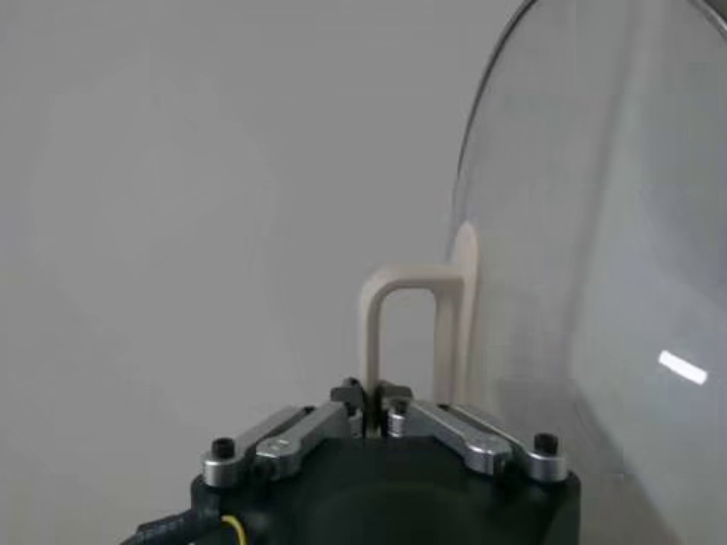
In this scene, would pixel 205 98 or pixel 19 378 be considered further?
pixel 19 378

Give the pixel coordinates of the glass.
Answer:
(637, 265)

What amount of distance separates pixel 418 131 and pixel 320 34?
0.138 m

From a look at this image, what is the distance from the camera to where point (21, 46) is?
1.642 ft

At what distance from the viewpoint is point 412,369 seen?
59.6 centimetres

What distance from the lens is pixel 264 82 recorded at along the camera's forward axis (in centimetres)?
50.6

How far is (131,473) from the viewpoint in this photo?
0.645 metres

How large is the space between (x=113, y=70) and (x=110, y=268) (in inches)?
8.72

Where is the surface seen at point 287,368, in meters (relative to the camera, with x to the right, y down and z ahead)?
(-0.094, 0.118, 0.600)

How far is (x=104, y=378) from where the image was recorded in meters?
0.607

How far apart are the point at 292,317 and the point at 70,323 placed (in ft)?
0.920

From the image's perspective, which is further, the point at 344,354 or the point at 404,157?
the point at 344,354

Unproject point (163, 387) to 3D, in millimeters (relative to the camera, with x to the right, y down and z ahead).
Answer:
(-256, 147, 609)

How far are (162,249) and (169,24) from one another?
23.9cm

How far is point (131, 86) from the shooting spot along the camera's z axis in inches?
19.99

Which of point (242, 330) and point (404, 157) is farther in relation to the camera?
point (242, 330)

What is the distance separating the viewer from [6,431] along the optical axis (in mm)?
634

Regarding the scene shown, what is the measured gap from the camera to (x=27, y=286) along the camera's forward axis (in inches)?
22.63
